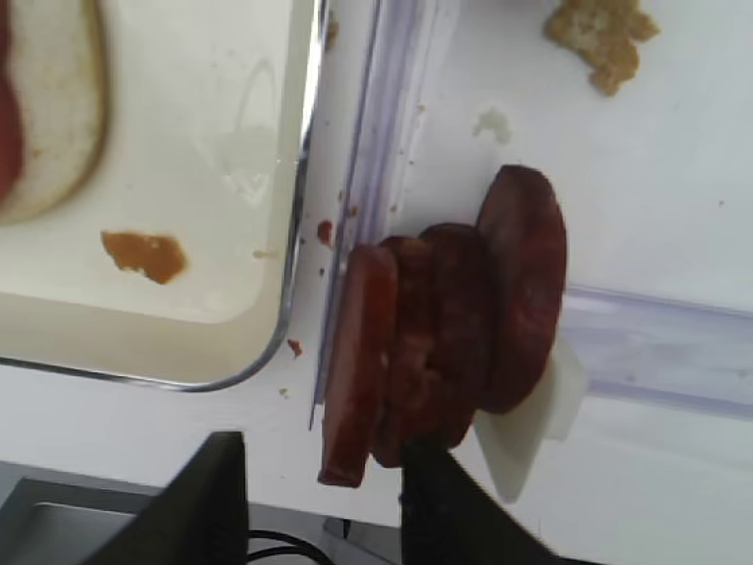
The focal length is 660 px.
With respect to the fingers, the tray located at column 229, row 175 is located on the left.
Along the gripper's pointing direction, the tray located at column 229, row 175 lies ahead of the fingertips by nine centimetres.
The outermost patty located at column 354, row 359 sits three centimetres from the gripper's fingertips.
In the wrist camera image, pointing straight at the tray located at column 229, row 175 requires the gripper to move up.
